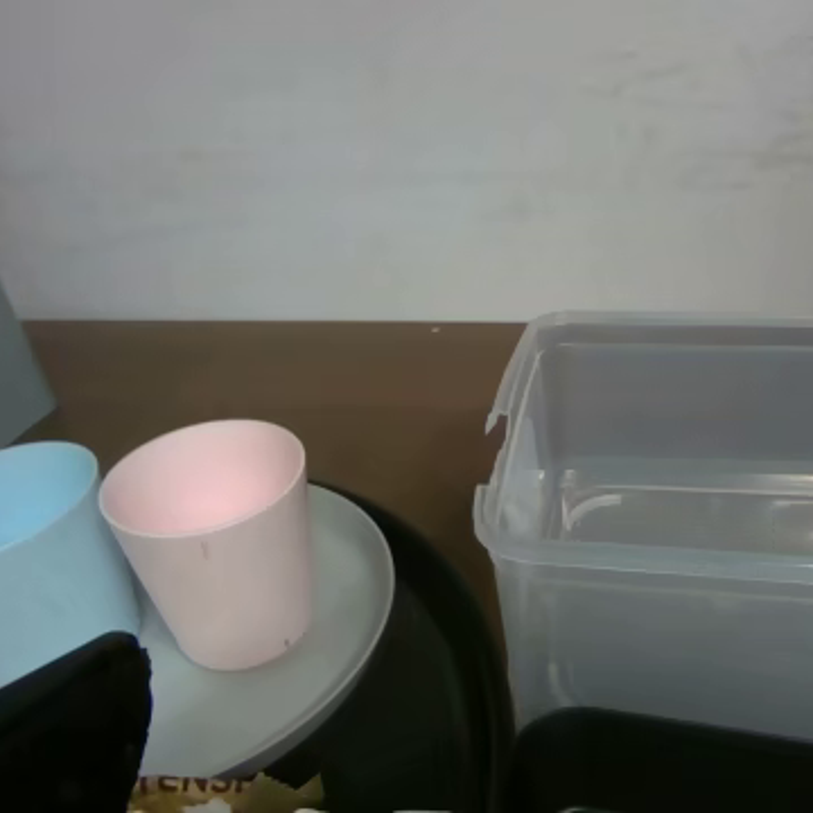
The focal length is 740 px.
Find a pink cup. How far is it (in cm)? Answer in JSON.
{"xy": [202, 493], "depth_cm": 28.7}
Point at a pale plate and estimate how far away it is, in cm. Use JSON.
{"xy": [233, 719], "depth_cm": 28.6}
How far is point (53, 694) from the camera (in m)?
0.076
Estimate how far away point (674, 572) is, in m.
0.206
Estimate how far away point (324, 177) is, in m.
0.592
